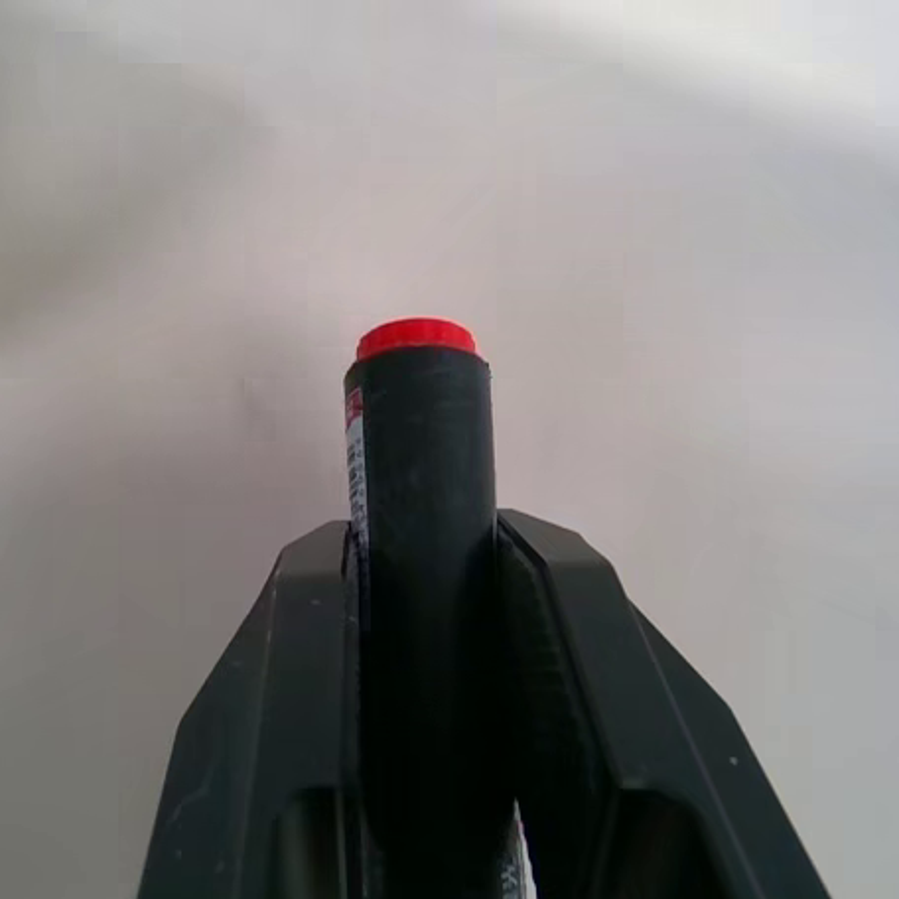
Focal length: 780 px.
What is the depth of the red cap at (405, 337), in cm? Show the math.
Physical size ~ 1.4 cm
Edges: (362, 340), (472, 334)
Size in pixels = sqrt((472 - 362)**2 + (340 - 334)**2) = 110 px
Distance from the camera = focal length * physical size / size in pixels = 780 * 1.4 / 110 = 9.9 cm
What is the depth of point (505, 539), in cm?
8.4
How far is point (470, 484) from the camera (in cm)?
8.6
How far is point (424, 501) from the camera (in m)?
0.084
